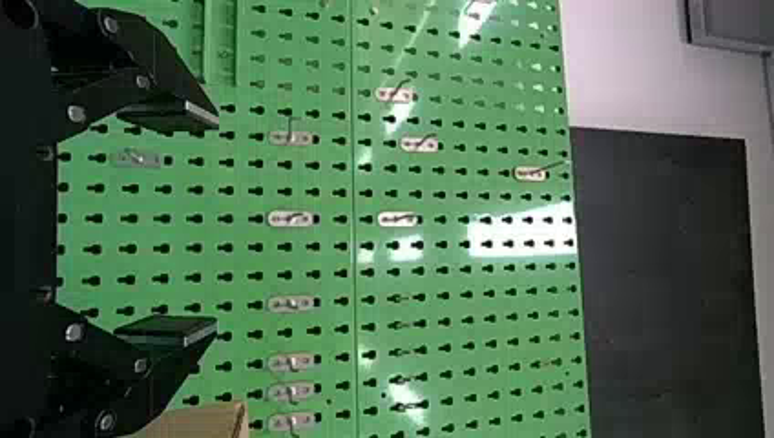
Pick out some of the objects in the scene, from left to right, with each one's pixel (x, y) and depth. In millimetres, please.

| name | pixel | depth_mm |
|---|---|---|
| green metal pegboard | [376, 227] | 830 |
| black panel | [665, 229] | 1109 |

